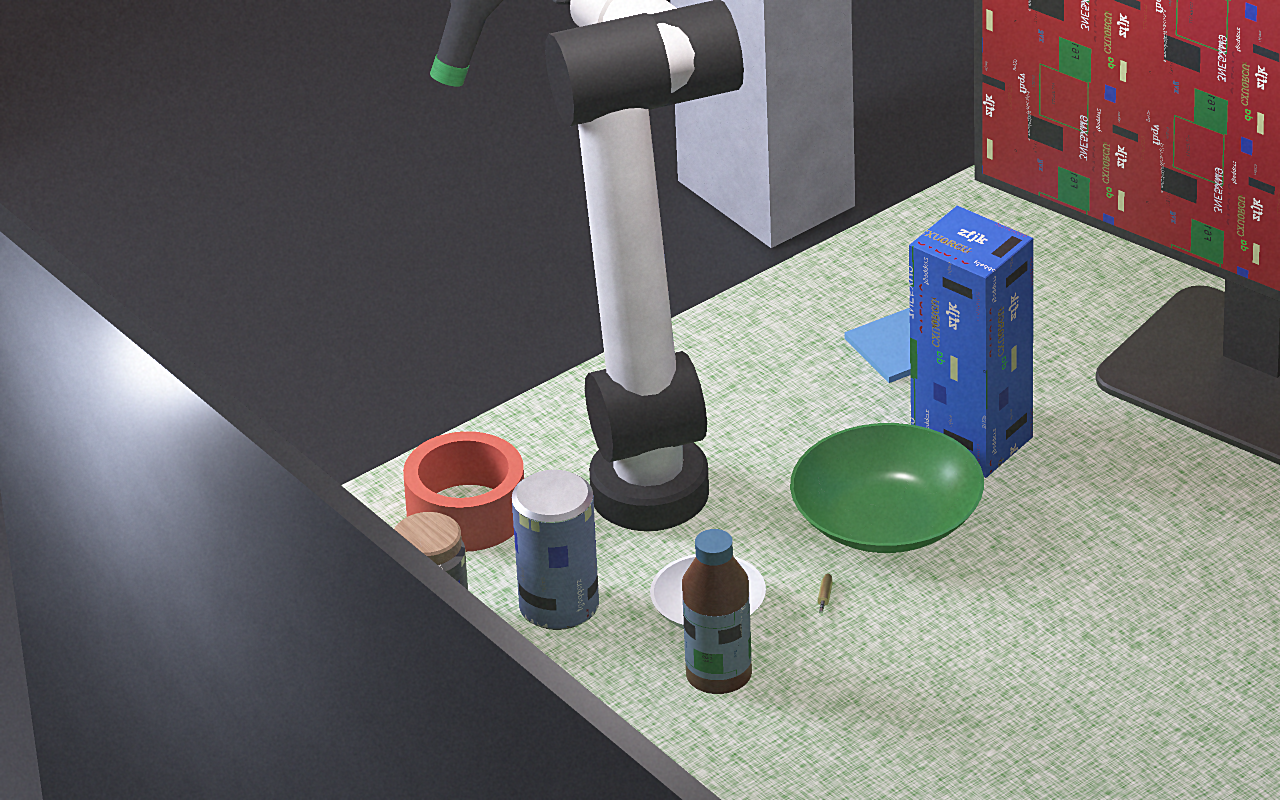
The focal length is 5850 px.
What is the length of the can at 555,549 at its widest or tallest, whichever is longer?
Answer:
Maybe 0.4 ft.
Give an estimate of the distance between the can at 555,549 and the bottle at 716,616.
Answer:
Close to 0.5 ft.
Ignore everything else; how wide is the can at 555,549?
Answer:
About 0.2 ft.
